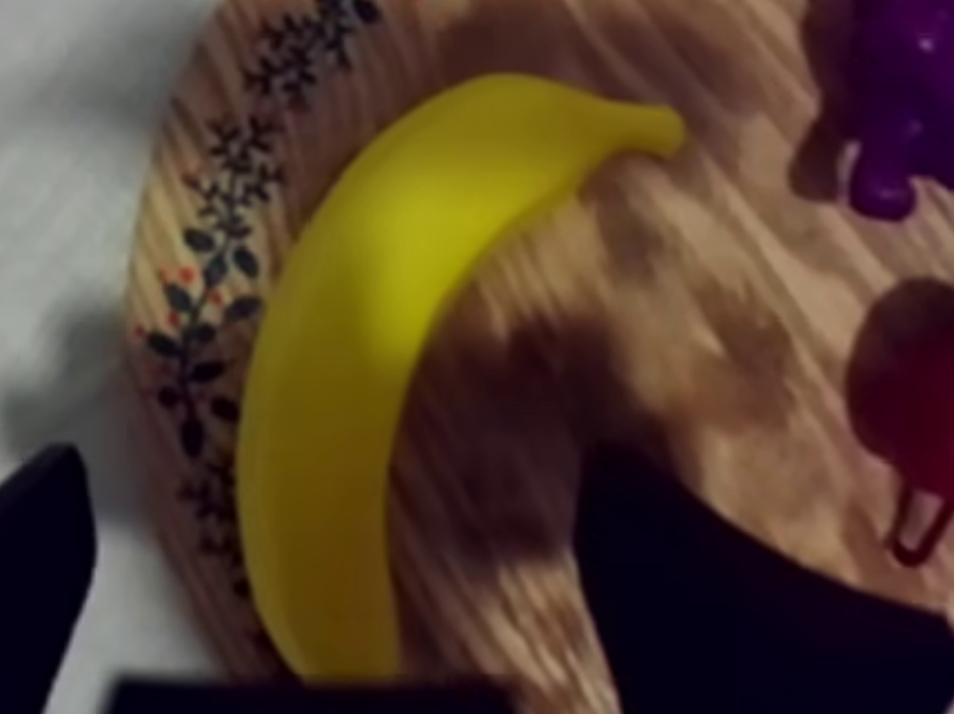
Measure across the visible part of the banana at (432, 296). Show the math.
Real span ≈ 12.3 cm
Edge pixels: (262, 617), (547, 82)
Span in the image = √((547 - 262)² + (617 - 82)²) = 606 px
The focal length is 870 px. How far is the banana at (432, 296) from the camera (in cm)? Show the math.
Depth = focal length · real span / span in the image = 870 · 12.3 / 606 = 17.7 cm
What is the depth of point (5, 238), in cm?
20.0
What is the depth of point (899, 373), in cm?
16.4
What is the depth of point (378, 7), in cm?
18.6
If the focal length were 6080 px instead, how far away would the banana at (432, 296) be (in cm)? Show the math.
Depth = focal length · real span / span in the image = 6080 · 12.3 / 606 = 123.4 cm
